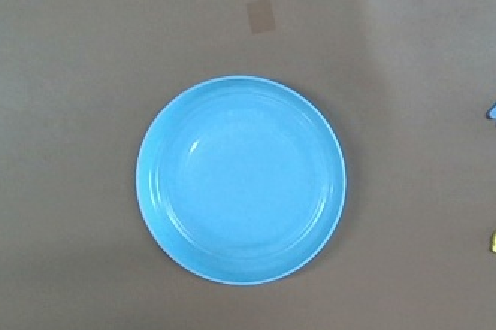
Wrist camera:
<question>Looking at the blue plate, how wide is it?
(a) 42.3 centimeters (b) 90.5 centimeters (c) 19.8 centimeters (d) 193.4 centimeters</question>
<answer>(c) 19.8 centimeters</answer>
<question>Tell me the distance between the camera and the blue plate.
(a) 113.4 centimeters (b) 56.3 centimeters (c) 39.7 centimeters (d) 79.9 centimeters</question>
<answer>(b) 56.3 centimeters</answer>
